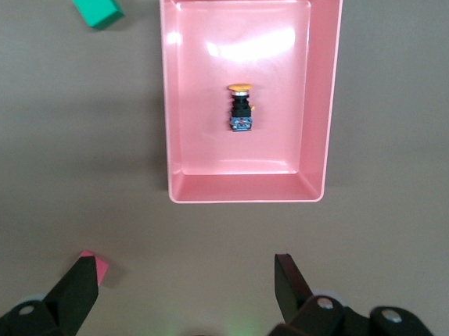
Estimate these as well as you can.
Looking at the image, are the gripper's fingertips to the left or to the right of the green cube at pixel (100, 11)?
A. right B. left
A
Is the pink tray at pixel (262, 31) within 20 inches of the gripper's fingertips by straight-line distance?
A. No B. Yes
B
